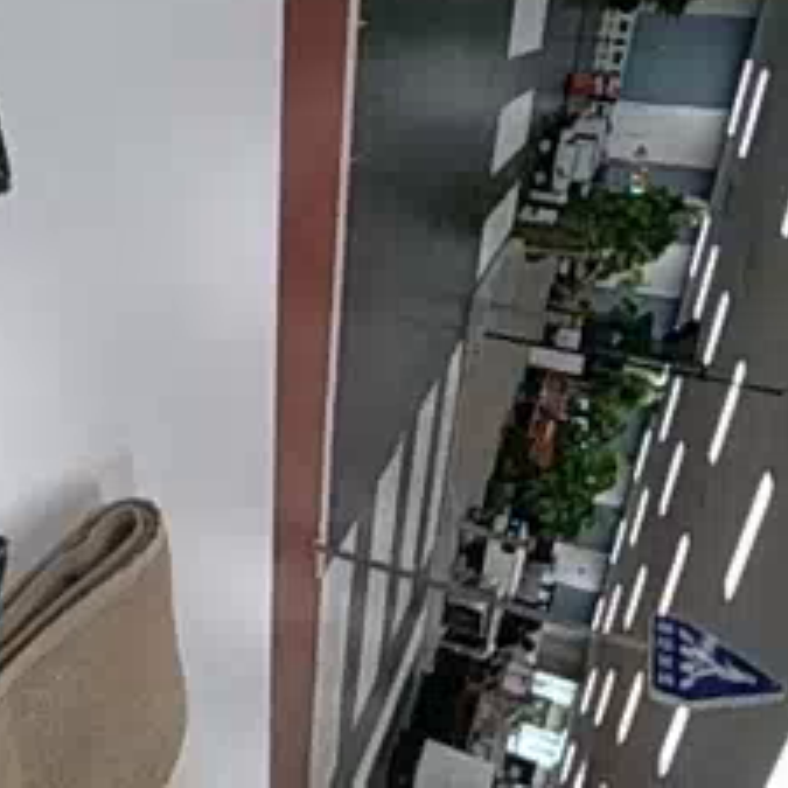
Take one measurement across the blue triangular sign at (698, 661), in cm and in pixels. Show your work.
True size: about 42.9 cm
Endpoints: (649, 661), (754, 661)
Apparent size = 754 - 649 = 105 px
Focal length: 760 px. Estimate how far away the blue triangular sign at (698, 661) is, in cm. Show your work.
Depth = focal length * true size / apparent size = 760 * 42.9 / 105 = 310.5 cm
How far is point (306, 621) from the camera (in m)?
4.041
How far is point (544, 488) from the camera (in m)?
10.614
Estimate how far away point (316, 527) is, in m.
3.897
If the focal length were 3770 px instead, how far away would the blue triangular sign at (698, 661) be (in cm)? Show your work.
Depth = focal length * true size / apparent size = 3770 * 42.9 / 105 = 1540.3 cm
